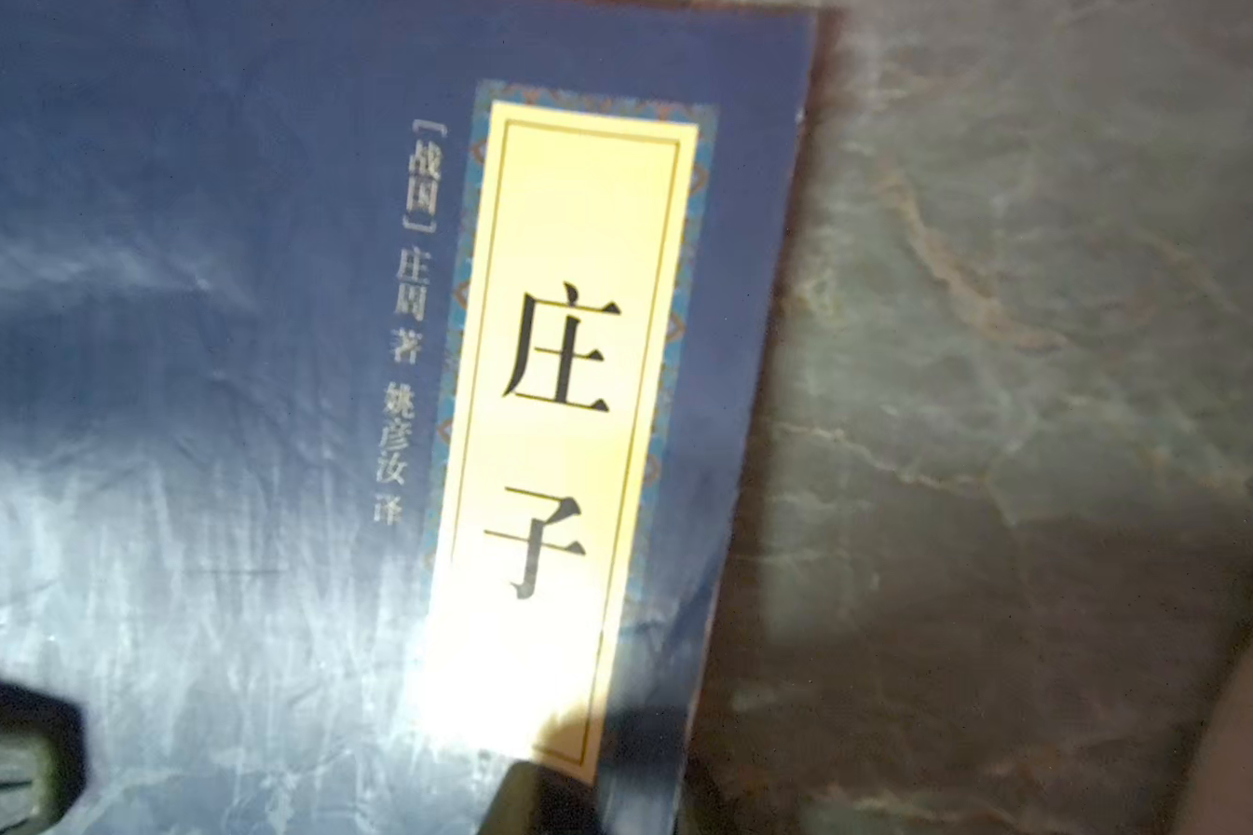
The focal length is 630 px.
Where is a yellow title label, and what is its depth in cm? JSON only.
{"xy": [587, 180], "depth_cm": 8.7}
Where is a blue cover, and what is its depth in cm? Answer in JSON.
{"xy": [65, 413], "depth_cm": 9.3}
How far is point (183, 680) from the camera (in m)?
0.099
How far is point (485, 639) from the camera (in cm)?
9.3
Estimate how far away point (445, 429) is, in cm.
9.3
